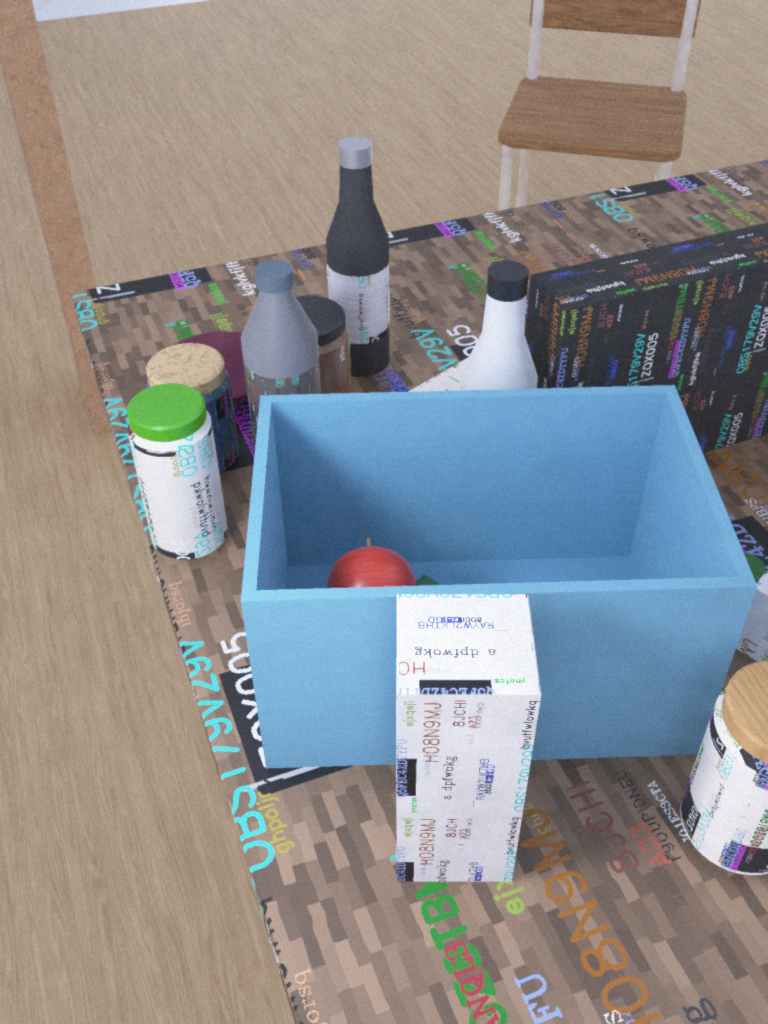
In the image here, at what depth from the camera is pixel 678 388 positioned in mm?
881

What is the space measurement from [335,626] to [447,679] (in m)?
0.11

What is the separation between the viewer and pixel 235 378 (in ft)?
3.41

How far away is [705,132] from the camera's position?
3615 millimetres

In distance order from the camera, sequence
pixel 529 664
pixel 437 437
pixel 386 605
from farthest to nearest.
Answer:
pixel 437 437 → pixel 386 605 → pixel 529 664

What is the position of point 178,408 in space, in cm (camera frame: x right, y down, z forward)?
(-15.5, -7.8, 77.5)

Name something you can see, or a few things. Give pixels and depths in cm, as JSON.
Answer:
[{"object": "jar", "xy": [177, 470], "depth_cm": 78.3}, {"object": "box", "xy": [463, 733], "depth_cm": 53.7}]

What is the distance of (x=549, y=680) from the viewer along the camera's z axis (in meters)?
0.65

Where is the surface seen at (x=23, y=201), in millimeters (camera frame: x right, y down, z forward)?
(-1145, -986, 3255)

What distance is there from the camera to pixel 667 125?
8.260 feet

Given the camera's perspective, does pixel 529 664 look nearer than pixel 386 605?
Yes

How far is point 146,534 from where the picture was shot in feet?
2.89

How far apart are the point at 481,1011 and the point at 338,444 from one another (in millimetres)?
389

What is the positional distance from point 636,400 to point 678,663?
20.2 cm

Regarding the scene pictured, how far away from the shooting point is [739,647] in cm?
77.7

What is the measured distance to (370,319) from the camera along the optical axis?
1003mm

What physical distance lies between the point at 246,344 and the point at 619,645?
393 mm

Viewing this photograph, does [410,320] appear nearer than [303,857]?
No
